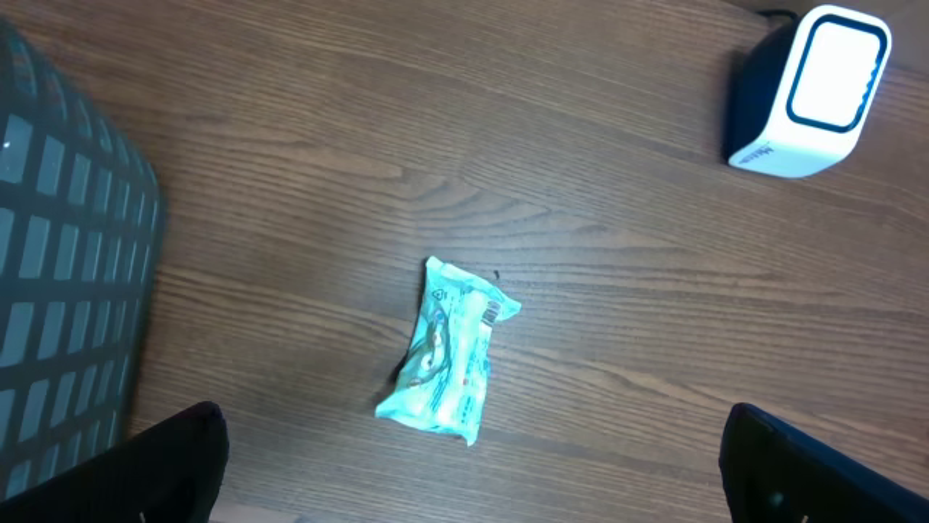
Question for the scene: gripper goes 40 centimeters ahead in its facing direction — is the teal packet located at (433, 404) still beyond it?
[A] Yes [B] No
Answer:
B
The teal packet located at (433, 404) sits on which side of the fingers, left or right?
[A] left [B] right
Answer:
A
